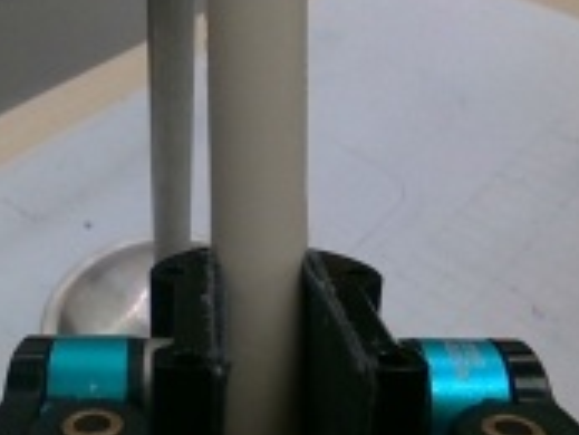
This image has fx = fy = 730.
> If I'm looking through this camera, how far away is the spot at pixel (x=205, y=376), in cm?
about 7.3 centimetres
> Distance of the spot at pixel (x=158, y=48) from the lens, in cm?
about 28.7 centimetres
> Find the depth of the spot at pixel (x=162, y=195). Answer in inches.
about 13.3 inches
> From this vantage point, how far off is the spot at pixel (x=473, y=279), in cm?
about 47.1 centimetres
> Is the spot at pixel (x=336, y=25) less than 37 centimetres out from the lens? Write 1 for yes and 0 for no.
0
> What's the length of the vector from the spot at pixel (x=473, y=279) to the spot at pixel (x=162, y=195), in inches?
about 8.8 inches
